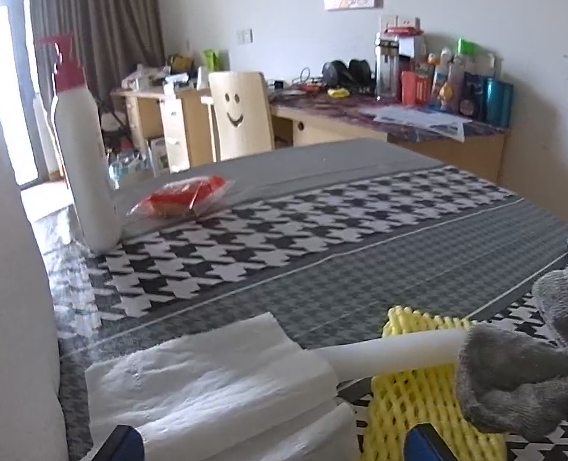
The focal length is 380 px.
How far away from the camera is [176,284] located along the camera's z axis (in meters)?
0.26

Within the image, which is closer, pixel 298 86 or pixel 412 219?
pixel 412 219

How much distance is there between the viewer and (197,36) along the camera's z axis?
103.37 inches

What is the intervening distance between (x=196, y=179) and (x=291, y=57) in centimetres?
167.4

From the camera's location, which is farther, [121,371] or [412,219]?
[412,219]

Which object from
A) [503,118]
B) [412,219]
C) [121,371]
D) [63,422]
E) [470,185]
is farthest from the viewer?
[503,118]

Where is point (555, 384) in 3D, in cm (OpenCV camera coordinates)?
(9.4, 4.5, 9.7)

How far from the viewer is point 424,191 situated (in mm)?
424

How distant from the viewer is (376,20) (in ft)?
4.27

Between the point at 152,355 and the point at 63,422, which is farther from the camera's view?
the point at 152,355

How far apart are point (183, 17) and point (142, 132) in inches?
45.12

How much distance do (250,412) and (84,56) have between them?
3.75 metres

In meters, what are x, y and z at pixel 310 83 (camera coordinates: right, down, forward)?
(0.101, -0.577, 1.394)

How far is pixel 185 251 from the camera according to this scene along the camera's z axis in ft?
0.99

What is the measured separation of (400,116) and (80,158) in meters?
0.79

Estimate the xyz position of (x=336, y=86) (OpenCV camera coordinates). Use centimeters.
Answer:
(18.7, -53.6, 131.6)

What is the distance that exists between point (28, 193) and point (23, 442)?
374.8 cm

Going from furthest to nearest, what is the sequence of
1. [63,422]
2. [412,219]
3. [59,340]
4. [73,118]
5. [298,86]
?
[298,86]
[412,219]
[73,118]
[59,340]
[63,422]

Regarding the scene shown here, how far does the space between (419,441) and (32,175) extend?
3977 millimetres

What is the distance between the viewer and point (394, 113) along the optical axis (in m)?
0.93

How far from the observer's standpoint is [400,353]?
0.564ft

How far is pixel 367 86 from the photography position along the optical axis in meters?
1.27

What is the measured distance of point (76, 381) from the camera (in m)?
0.18
